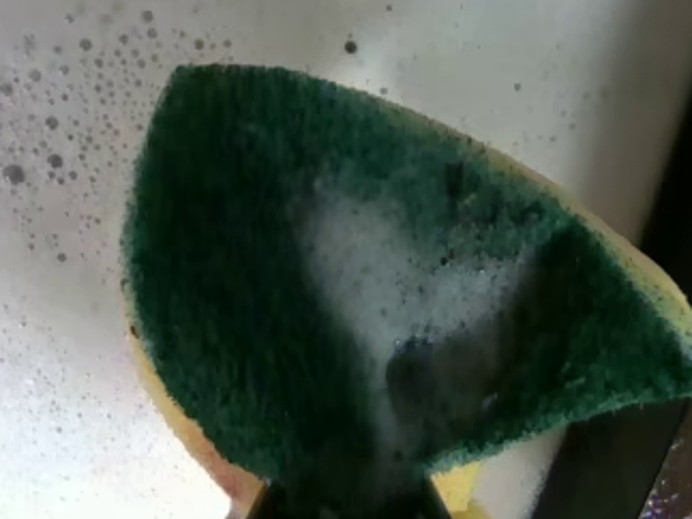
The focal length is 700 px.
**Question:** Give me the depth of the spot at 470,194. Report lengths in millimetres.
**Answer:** 85mm.

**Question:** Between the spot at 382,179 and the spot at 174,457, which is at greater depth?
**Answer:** The spot at 174,457.

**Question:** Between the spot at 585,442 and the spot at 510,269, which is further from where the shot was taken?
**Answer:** The spot at 585,442.

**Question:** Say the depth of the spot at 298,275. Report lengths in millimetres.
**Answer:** 84mm.

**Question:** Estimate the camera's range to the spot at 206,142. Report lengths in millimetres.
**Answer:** 85mm.

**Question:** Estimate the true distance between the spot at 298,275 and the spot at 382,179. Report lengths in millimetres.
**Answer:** 15mm.

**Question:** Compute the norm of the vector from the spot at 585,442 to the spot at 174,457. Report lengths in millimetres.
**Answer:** 91mm.

